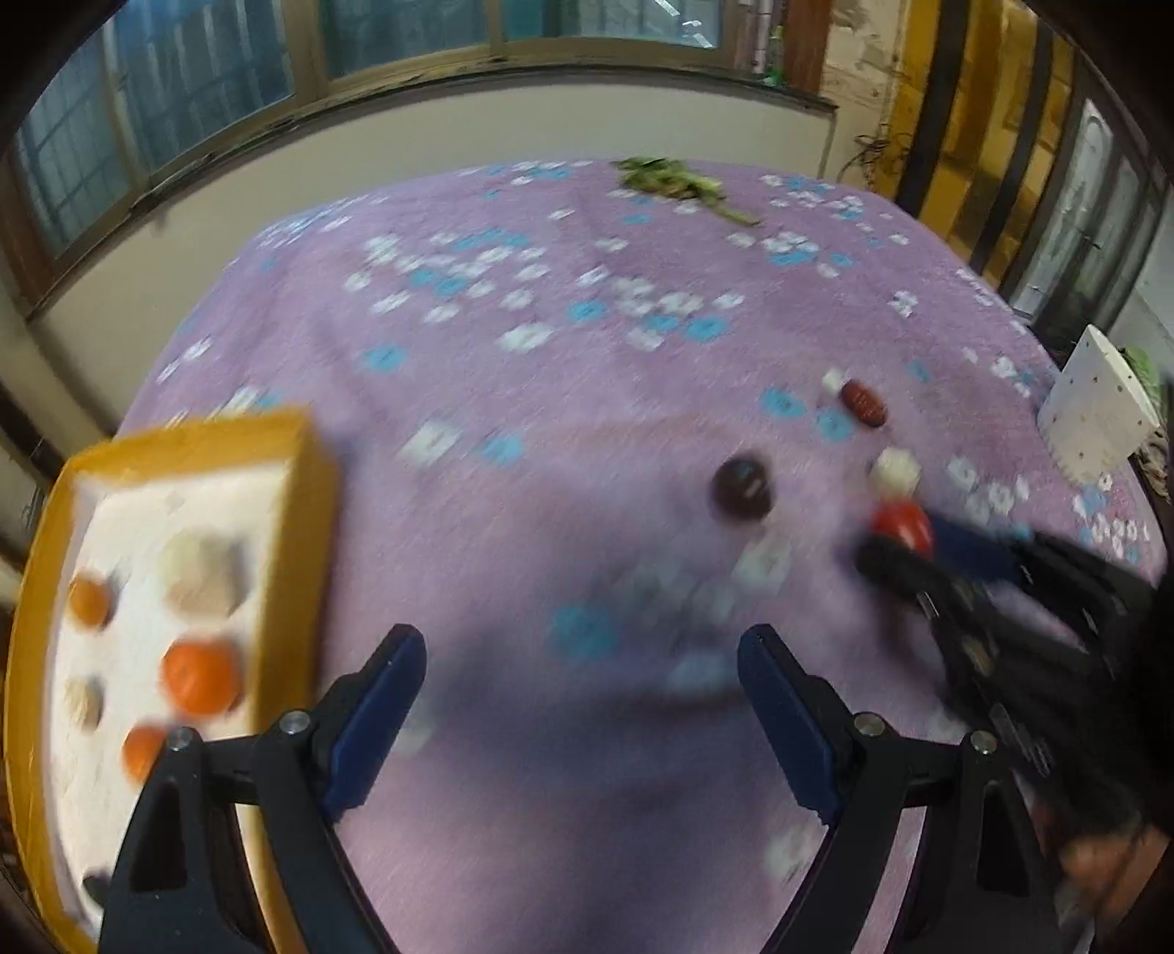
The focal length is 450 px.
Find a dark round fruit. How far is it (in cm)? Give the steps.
Position in the image: (743, 494)
Edge pixels: (739, 456), (744, 520)
Apparent size = sqrt((744 - 739)**2 + (520 - 456)**2) = 64 px
Actual size ~ 2.5 cm
Distance = focal length * actual size / apparent size = 450 * 2.5 / 64 = 17.6 cm
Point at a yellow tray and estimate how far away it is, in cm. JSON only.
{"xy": [283, 435], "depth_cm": 17.0}
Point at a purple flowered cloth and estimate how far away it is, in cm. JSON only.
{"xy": [532, 359], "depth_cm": 22.8}
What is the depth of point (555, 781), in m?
0.129
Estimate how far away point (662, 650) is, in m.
0.151
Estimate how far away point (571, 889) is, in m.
0.108
